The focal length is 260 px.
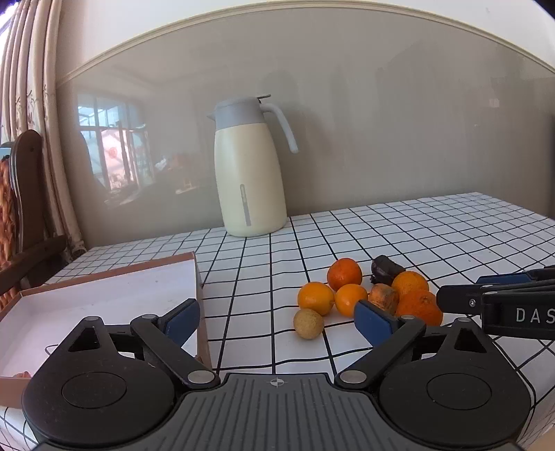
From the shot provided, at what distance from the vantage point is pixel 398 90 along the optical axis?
53.1 centimetres

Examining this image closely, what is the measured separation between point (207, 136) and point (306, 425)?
62.3cm

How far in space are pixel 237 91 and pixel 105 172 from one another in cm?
41.7

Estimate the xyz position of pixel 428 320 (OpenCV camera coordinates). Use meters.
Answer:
(0.119, 0.063, 0.173)

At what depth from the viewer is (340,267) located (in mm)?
270

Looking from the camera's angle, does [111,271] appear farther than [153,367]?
Yes

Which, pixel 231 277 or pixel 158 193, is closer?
pixel 231 277

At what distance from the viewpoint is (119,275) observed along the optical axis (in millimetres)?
312

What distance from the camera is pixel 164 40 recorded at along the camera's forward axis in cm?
47.7

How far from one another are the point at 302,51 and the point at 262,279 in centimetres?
53.9

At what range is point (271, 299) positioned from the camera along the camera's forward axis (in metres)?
0.290

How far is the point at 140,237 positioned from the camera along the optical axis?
2.109 ft

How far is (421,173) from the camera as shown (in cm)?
59.9

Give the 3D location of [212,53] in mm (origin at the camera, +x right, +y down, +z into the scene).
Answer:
(-158, -456, 501)

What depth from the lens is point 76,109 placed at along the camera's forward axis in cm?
51.6

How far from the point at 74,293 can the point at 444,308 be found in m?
0.446

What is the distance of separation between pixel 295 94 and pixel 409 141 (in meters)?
0.313

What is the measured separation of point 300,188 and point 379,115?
278 millimetres

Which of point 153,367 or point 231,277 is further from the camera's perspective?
point 231,277

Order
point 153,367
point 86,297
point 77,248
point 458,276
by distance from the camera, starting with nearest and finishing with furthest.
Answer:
point 153,367
point 458,276
point 86,297
point 77,248

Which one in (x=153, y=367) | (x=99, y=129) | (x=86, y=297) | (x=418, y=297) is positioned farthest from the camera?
(x=99, y=129)

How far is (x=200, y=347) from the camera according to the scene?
0.168 metres

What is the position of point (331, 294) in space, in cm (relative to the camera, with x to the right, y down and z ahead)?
(5.2, 5.1, 24.2)
